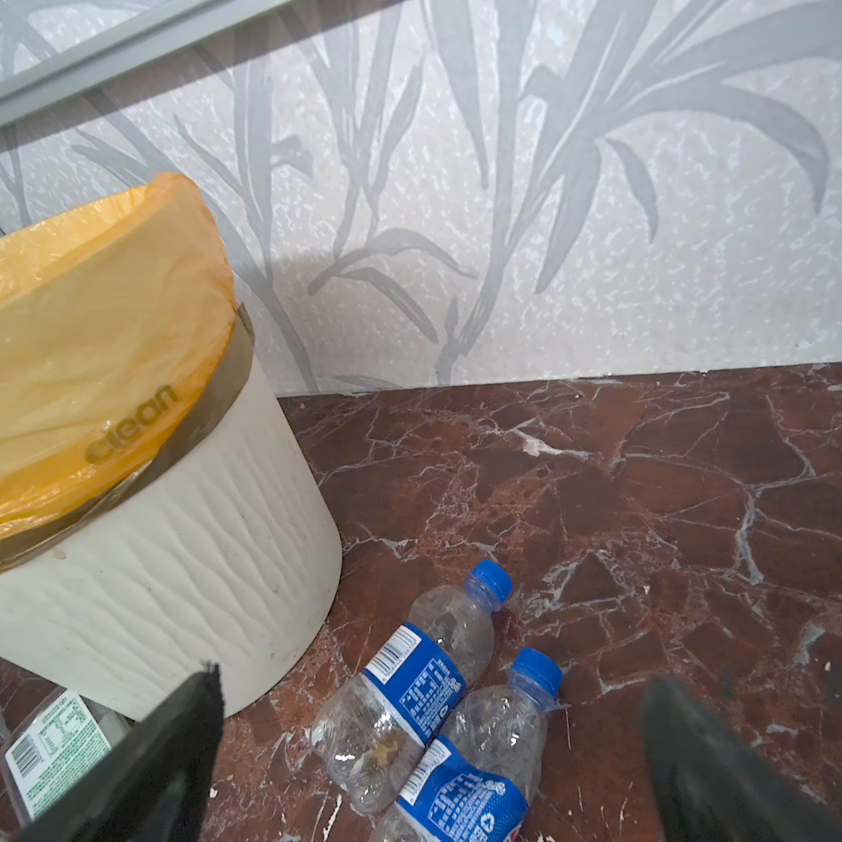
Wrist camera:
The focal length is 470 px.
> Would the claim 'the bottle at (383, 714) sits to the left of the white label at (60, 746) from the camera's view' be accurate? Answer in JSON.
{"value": "no"}
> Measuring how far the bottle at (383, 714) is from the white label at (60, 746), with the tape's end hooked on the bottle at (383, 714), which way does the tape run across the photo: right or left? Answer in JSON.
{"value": "left"}
